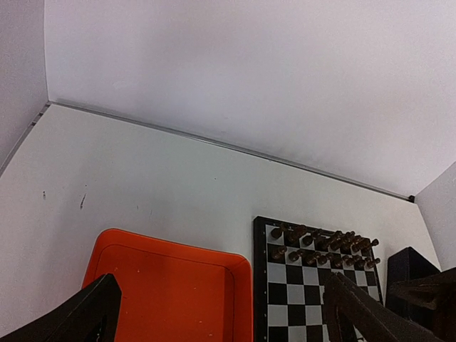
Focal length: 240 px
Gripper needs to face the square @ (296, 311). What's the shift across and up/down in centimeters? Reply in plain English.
It needs 10.9 centimetres to the right and 22.7 centimetres down.
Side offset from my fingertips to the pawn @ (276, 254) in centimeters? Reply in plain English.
Maybe 8.2 centimetres to the right.
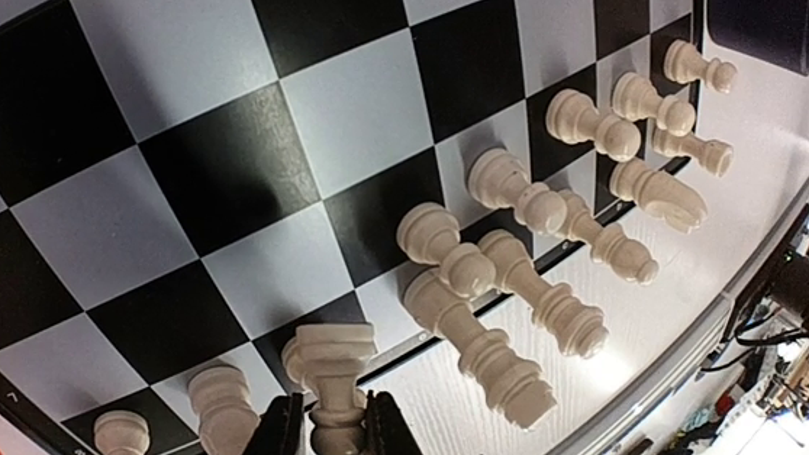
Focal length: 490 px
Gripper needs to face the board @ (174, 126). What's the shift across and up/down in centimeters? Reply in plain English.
It needs 3.1 centimetres to the left and 5.3 centimetres up.
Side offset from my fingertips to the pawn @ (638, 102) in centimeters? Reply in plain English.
Maybe 10.0 centimetres to the right.
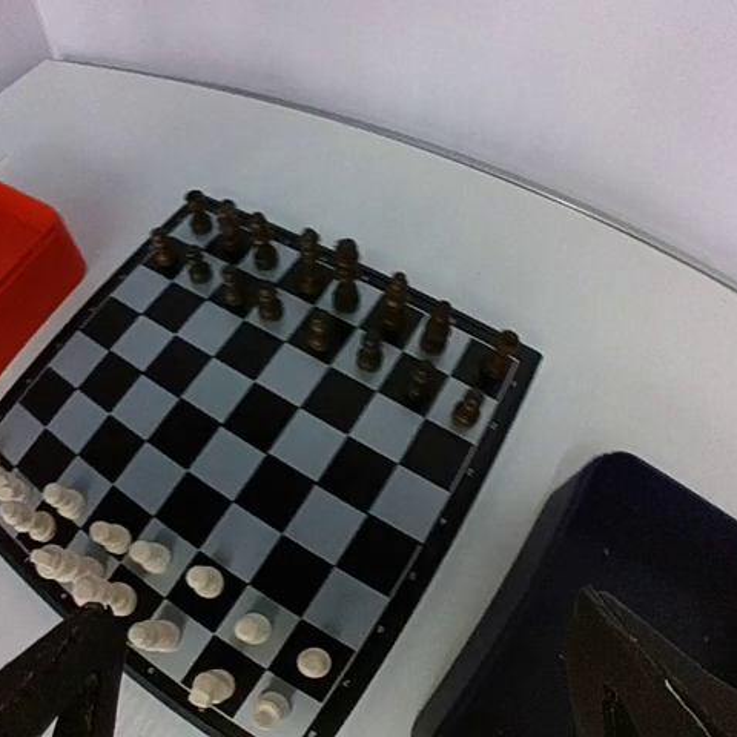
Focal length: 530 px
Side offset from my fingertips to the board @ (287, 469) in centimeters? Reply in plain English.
Maybe 2.9 centimetres to the left.
